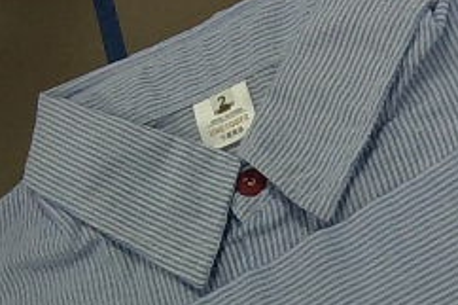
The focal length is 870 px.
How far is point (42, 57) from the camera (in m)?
0.414
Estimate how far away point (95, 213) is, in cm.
36.9
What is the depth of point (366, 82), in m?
0.342
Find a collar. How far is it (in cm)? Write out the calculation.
Position in the image: (334, 27)
Endpoints: (76, 213), (410, 43)
Apparent span = √((410 - 76)² + (213 - 43)²) = 375 px
Physical span ≈ 15.6 cm
Distance = focal length · physical span / apparent span = 870 · 15.6 / 375 = 36.2 cm
